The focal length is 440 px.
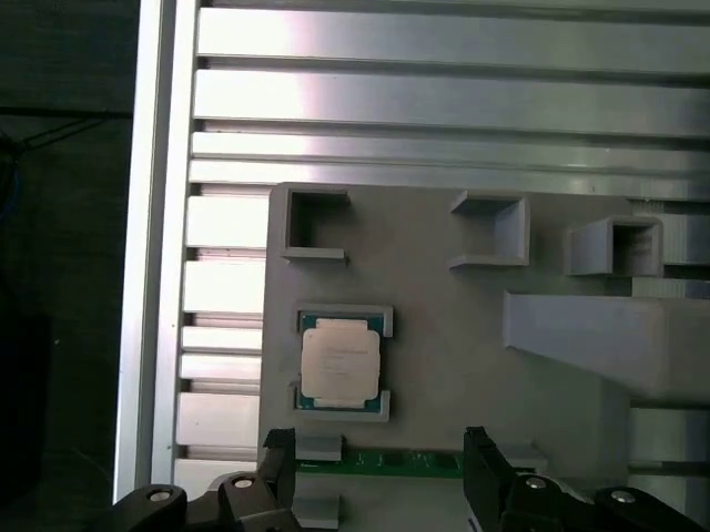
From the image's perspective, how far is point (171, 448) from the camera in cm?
26.3

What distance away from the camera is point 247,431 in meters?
0.264

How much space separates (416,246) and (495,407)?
105 millimetres

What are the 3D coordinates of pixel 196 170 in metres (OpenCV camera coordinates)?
(-0.096, -0.062, 0.271)

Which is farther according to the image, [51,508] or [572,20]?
[51,508]

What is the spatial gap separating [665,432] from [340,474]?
0.198m

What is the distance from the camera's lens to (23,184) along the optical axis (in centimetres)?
112.8

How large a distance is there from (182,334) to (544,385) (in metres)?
0.218

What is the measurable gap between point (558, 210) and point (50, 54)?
4.558ft

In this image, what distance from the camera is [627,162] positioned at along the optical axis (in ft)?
0.885

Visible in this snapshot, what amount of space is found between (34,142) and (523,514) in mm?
1283

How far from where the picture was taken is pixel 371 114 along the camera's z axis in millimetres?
271

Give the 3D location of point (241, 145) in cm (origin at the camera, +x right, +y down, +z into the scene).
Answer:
(-6.9, -7.7, 27.2)

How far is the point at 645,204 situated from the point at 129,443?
347 mm

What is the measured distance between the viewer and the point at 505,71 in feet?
0.902

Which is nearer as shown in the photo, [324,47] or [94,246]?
[324,47]

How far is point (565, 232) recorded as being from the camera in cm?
26.1

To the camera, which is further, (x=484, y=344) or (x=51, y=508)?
(x=51, y=508)

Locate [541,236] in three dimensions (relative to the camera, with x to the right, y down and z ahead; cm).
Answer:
(11.3, -2.0, 26.1)

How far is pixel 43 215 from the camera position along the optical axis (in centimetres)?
112.7

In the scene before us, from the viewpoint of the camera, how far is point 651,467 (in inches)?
10.45
